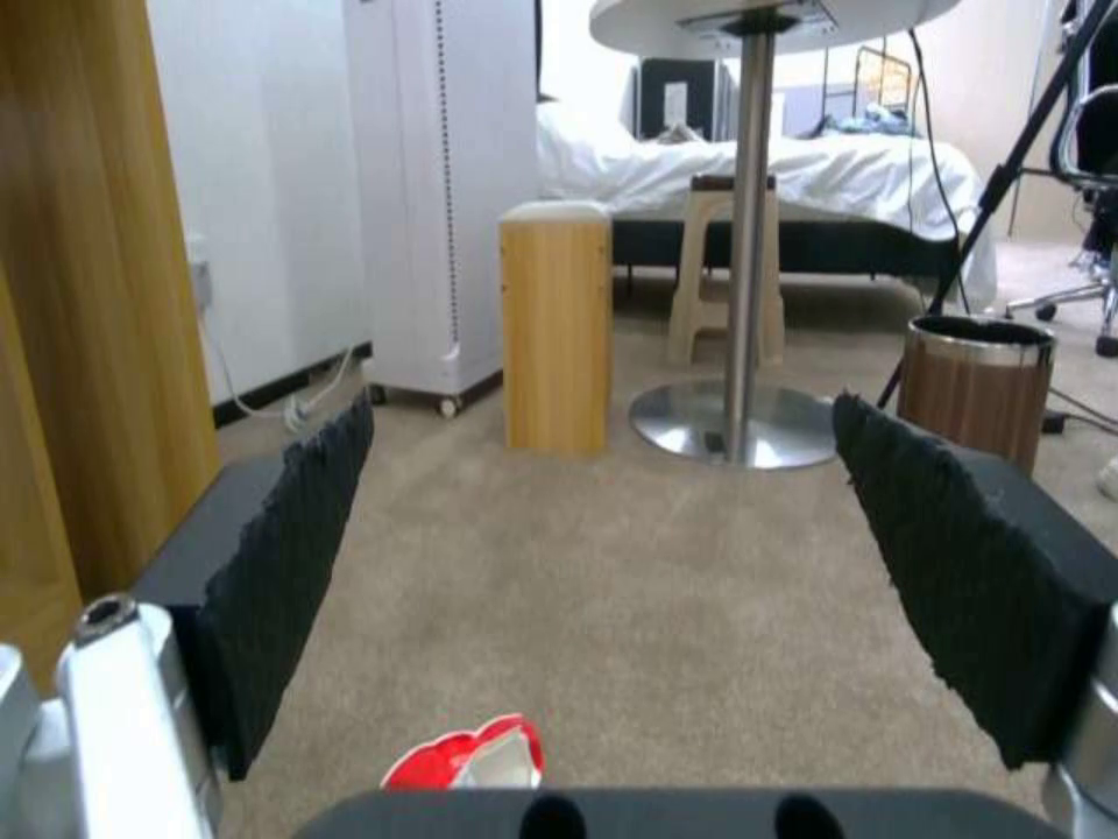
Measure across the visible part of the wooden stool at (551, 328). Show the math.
Actual size ≈ 23.9 cm
Edge pixels: (504, 328), (610, 328)
Size in pixels = 610 - 504 = 106 px
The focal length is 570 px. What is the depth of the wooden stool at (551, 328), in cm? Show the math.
Depth = focal length · actual size / size in pixels = 570 · 23.9 / 106 = 128.5 cm
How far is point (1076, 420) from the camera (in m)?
1.42
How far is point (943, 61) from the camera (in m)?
4.47
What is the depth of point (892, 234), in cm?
211.0
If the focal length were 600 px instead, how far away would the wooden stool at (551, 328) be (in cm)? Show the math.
Depth = focal length · actual size / size in pixels = 600 · 23.9 / 106 = 135.3 cm
